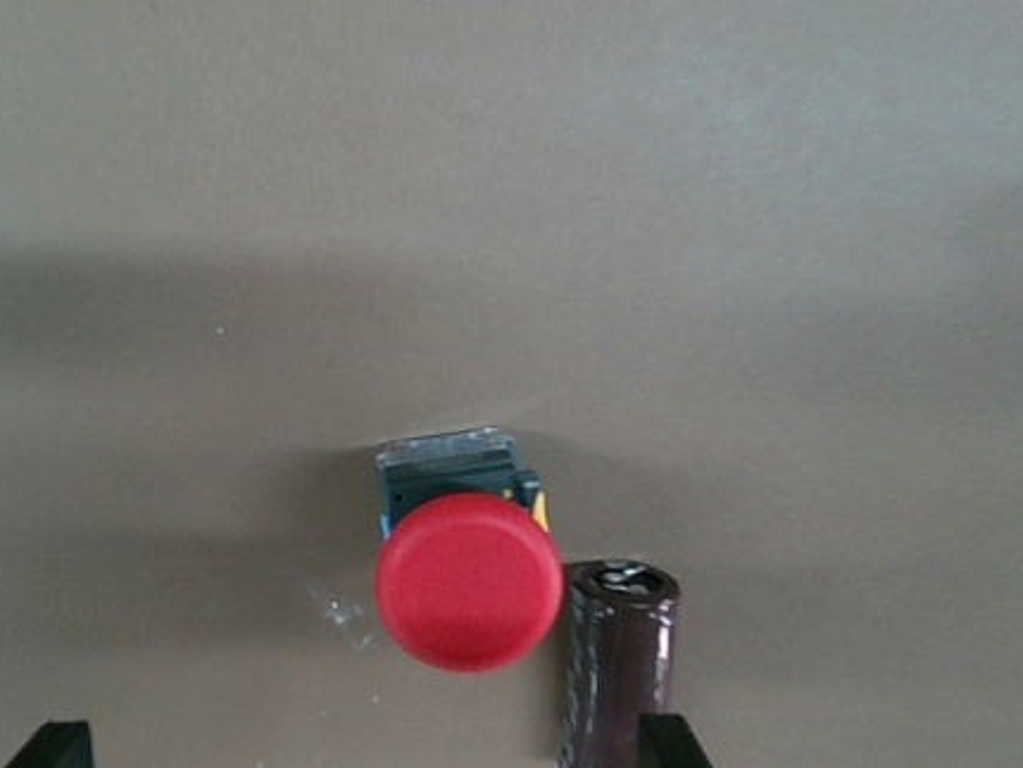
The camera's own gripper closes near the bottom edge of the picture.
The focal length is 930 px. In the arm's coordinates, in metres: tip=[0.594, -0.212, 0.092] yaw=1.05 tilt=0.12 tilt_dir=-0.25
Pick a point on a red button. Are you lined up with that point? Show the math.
Red button: pixel (472, 571)
Where the gripper would land: (380, 537)
Error right in the picture ≈ 0.020 m
Error up in the picture ≈ 0.022 m (measured parallel to the ground, though from here the point appears below the landing spot)
Picture right, in the arm's axes = (cos(yaw), sin(yaw)) = (cos(1.05), sin(1.05)) = (0.498, 0.867)
Picture up, in the arm's axes = (-sin(yaw), cos(yaw)) = (-0.867, 0.498)
Move = error right × picture right + error up × picture up = 0.020 × (0.498, 0.867) + 0.022 × (-0.867, 0.498) = (-0.009, 0.028) m
New position = tip + move = (0.594, -0.212) + (-0.009, 0.028) = (0.585, -0.184) m
Distance to move = √((-0.009)² + 0.028²) = 0.029 m
Lined up (within 0.02 m)? 0.029 ≥ 0.02, so no
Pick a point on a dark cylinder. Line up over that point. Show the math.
Dark cylinder: pixel (624, 605)
Where the gripper would land: (380, 537)
Error right in the picture ≈ 0.064 m
Error up in the picture ≈ -0.012 m
Picture right, in the arm's axes = (cos(yaw), sin(yaw)) = (cos(1.05), sin(1.05)) = (0.498, 0.867)
Picture up, in the arm's axes = (-sin(yaw), cos(yaw)) = (-0.867, 0.498)
Move = error right × picture right + error up × picture up = 0.064 × (0.498, 0.867) + (-0.012) × (-0.867, 0.498) = (0.042, 0.050) m
New position = tip + move = (0.594, -0.212) + (0.042, 0.050) = (0.636, -0.162) m
Distance to move = √(0.042² + 0.050²) = 0.065 m
Already lined up (within 0.02 m)? 0.065 ≥ 0.02, so no
